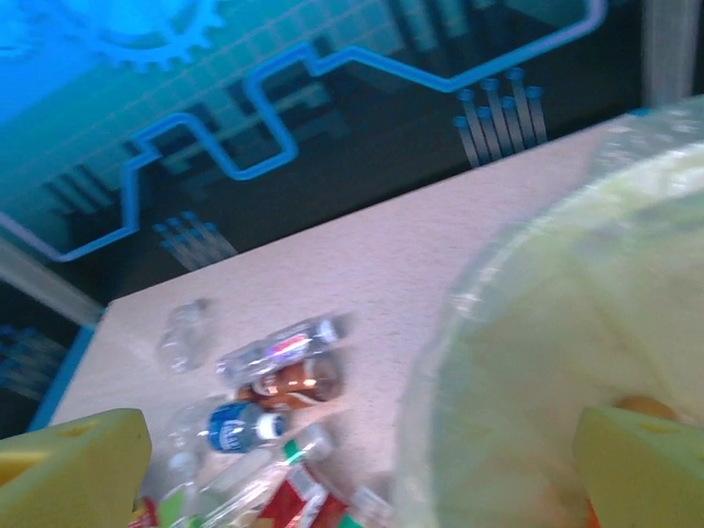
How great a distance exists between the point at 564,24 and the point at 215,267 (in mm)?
730

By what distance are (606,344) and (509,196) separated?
0.415 m

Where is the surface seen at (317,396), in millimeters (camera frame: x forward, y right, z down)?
(517, -44, 154)

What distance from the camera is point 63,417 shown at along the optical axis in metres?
0.803

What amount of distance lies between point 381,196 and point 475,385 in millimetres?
610

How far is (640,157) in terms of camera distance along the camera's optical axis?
0.647 feet

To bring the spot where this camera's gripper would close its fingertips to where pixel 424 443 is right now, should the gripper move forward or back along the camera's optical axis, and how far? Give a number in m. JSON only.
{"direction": "forward", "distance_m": 0.072}

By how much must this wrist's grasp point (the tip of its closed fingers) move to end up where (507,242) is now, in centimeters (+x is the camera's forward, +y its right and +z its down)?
(11.5, 7.3, -4.7)

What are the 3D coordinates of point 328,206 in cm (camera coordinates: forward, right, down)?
(79.5, -4.7, -11.5)

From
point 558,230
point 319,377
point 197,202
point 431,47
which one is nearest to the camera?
point 558,230

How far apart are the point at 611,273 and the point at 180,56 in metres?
0.623

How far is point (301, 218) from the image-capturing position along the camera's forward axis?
81.5 centimetres

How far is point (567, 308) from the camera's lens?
23.5 centimetres

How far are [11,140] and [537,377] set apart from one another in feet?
2.847

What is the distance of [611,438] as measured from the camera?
8.1cm

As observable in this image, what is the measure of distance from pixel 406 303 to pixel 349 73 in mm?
343

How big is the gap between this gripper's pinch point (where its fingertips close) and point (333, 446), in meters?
0.459

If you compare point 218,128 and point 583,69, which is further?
point 218,128

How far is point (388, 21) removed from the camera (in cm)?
57.3

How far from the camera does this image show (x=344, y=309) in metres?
0.649

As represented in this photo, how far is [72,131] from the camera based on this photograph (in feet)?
2.291

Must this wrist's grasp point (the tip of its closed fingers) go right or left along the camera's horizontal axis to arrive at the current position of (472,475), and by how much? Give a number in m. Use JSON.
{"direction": "right", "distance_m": 0.047}

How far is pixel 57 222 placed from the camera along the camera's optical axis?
0.837 m

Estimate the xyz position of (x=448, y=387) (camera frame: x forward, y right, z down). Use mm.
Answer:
(183, 40, 51)

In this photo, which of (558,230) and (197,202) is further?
(197,202)

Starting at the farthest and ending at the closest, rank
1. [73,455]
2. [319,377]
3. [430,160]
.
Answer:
[430,160]
[319,377]
[73,455]

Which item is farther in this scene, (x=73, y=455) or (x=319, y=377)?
(x=319, y=377)
